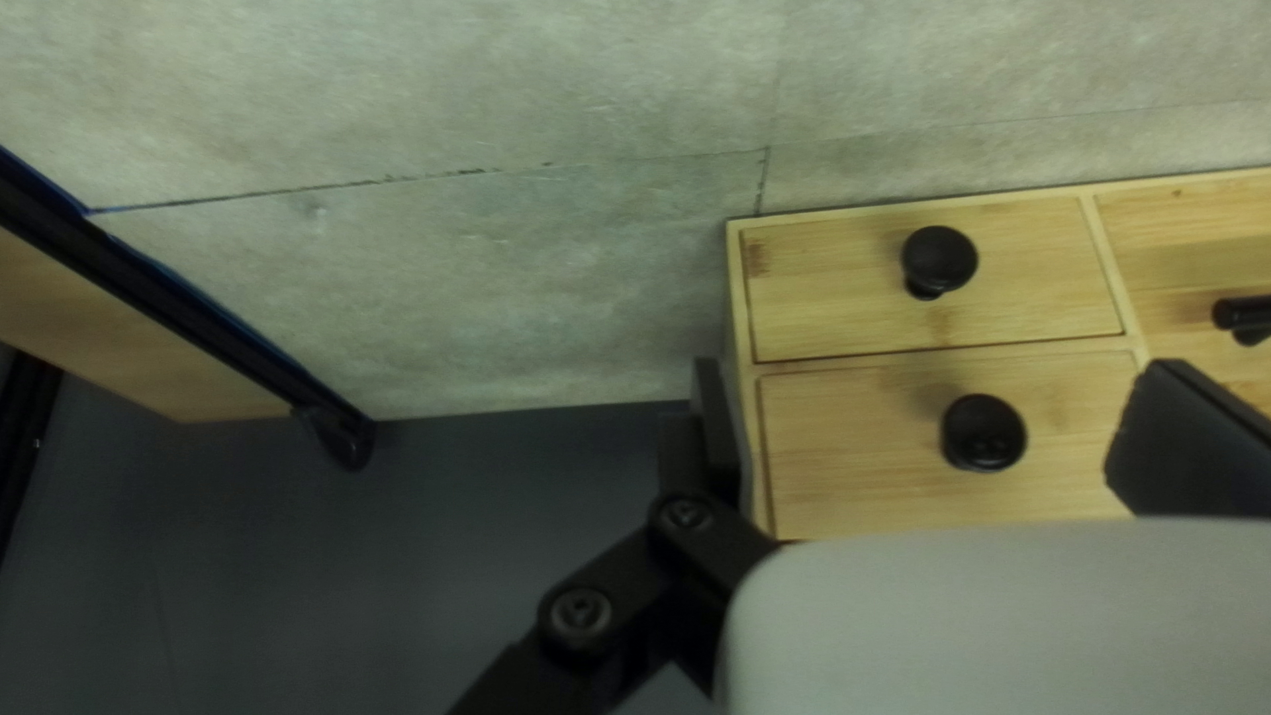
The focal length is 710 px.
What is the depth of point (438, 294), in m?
0.41
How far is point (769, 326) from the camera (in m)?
0.31
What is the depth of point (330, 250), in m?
0.36
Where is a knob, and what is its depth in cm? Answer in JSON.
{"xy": [982, 431], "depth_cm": 25.7}
